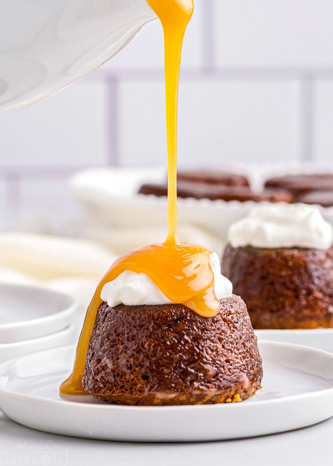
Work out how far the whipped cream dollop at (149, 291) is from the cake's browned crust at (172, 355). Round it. 3 cm
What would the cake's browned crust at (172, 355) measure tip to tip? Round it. 7 cm
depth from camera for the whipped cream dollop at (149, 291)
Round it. 46 cm
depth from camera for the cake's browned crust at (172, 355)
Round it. 46 cm
